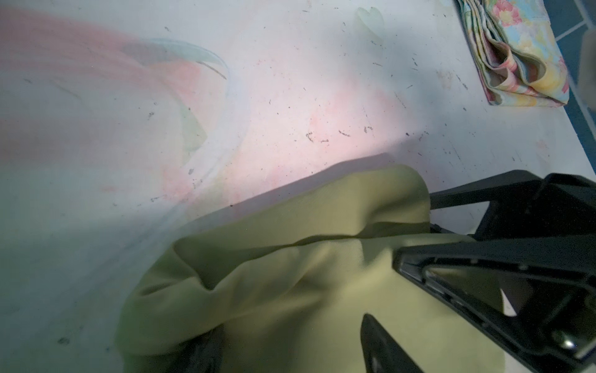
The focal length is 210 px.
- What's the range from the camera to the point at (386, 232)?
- 14.1 centimeters.
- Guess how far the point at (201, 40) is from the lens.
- 12.8 centimeters.
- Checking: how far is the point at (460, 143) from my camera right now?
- 21.8 centimeters.
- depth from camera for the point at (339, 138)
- 15.5 centimeters.
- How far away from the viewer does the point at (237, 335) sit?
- 10.1 centimeters.
